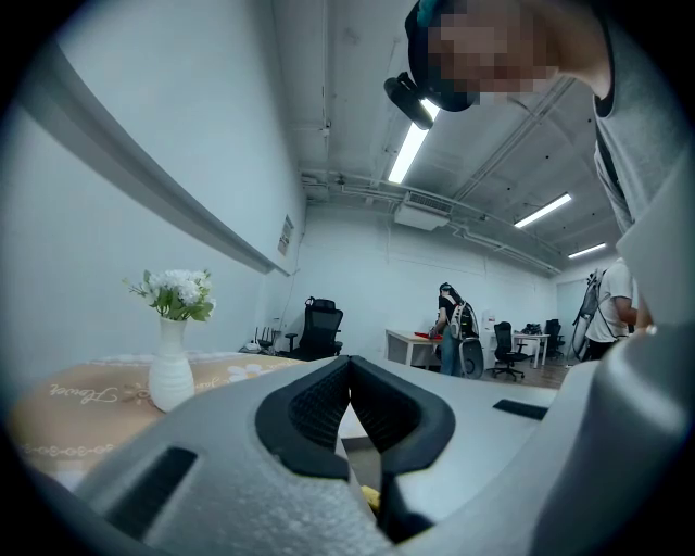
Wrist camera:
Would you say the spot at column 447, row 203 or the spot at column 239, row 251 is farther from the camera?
The spot at column 447, row 203
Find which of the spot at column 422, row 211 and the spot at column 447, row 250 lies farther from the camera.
The spot at column 447, row 250
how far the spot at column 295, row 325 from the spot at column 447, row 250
Approximately 11.5 ft
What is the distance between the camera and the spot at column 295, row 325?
Approximately 9.1 ft
